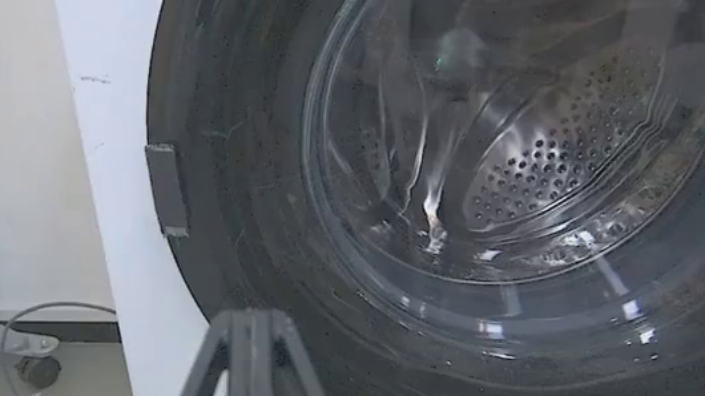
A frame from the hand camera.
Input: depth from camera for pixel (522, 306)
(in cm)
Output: Depth: 51 centimetres.
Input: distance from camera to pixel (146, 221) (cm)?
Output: Roughly 45 centimetres.
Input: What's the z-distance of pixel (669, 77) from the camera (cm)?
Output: Around 46 centimetres.
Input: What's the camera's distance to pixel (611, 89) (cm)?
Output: I'd estimate 47 centimetres.
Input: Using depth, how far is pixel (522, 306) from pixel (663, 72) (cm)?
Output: About 19 centimetres, straight-line.
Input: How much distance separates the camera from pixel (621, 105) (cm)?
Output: 47 centimetres from the camera.
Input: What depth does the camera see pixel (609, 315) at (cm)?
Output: I'd say 49 centimetres.
